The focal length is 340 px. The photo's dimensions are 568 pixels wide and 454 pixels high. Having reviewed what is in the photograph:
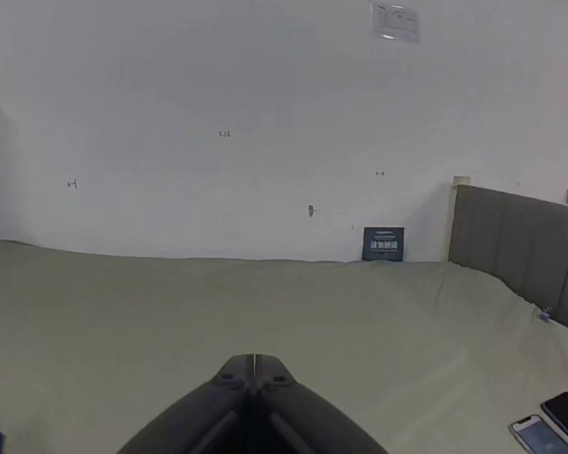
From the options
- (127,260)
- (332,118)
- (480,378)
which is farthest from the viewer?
(332,118)

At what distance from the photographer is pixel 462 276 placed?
1017 mm

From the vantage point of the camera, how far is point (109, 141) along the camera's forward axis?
1.164 metres

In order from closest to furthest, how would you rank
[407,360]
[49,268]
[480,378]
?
[480,378], [407,360], [49,268]

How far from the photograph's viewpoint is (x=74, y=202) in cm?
119.6

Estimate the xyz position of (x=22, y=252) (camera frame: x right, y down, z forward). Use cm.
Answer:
(-100.3, 11.2, 103.1)

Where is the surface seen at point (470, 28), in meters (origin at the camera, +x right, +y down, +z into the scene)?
(0.852, -0.866, 1.178)

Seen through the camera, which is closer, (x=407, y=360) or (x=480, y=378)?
(x=480, y=378)

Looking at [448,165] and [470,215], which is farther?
[448,165]

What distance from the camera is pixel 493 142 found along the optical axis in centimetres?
128.7

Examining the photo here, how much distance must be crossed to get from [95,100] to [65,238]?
59.3cm

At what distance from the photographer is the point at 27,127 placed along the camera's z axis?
1113 millimetres

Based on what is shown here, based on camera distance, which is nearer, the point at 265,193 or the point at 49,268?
the point at 49,268

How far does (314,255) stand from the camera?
4.325 feet

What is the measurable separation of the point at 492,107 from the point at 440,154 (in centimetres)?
36.4

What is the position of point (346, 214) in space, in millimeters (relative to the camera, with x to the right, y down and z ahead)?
(244, -48, 1299)

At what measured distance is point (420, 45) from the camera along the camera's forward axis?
1.185 m

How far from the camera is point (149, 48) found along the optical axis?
43.59 inches

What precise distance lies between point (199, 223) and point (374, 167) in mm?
711

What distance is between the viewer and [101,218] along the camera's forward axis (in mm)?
1218

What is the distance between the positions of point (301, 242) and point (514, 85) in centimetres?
124.0

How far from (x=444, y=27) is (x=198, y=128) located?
3.716 ft

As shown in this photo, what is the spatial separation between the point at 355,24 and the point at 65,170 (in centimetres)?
131.4
